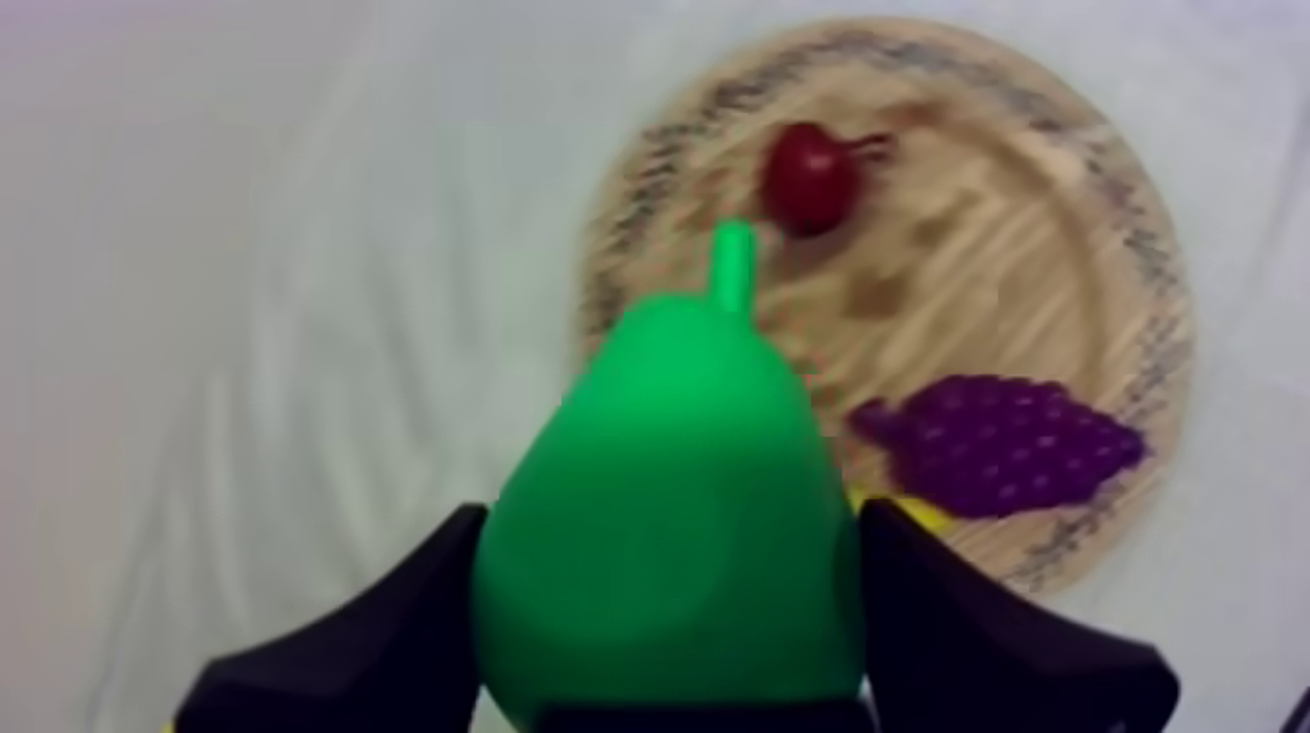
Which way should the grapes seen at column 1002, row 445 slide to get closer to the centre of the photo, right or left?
left
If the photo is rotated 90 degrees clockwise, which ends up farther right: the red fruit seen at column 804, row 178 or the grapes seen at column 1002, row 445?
the red fruit
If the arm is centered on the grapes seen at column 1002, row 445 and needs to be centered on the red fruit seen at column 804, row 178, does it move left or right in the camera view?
left
